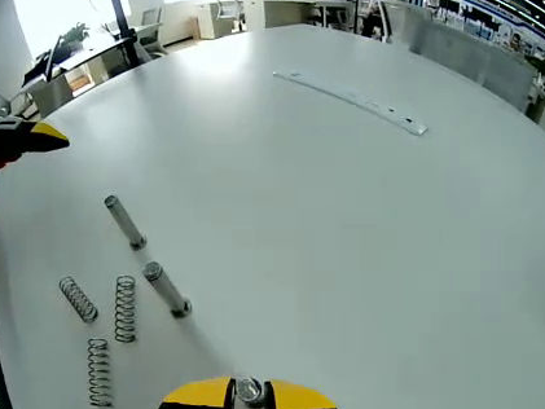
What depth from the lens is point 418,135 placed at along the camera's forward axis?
354 millimetres

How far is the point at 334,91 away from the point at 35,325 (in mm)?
524

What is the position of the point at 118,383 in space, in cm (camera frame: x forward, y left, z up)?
(13.9, 10.7, -12.3)

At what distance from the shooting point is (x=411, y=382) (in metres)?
0.14

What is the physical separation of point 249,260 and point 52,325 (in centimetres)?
18.8

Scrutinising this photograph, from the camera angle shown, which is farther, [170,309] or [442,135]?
[442,135]

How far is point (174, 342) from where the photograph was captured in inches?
6.49

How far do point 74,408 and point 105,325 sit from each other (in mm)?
75

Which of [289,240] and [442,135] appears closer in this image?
[289,240]

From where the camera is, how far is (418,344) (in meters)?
0.16

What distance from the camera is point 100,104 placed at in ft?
1.61

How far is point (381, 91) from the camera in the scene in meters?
0.46

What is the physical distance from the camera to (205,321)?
177 millimetres

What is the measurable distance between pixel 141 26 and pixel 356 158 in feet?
7.99

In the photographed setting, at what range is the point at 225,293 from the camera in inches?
7.59

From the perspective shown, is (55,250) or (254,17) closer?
(55,250)

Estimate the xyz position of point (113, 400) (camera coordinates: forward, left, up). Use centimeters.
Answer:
(13.0, 10.9, -13.2)

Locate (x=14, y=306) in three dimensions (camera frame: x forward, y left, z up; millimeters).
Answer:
(173, 262, -91)

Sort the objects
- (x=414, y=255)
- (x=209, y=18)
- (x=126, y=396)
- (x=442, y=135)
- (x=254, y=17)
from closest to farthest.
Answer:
1. (x=126, y=396)
2. (x=414, y=255)
3. (x=442, y=135)
4. (x=254, y=17)
5. (x=209, y=18)

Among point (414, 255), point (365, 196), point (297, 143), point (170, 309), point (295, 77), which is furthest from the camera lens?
point (295, 77)

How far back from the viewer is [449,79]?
601 mm

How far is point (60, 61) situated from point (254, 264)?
282.7 cm

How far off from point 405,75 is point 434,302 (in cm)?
56.8
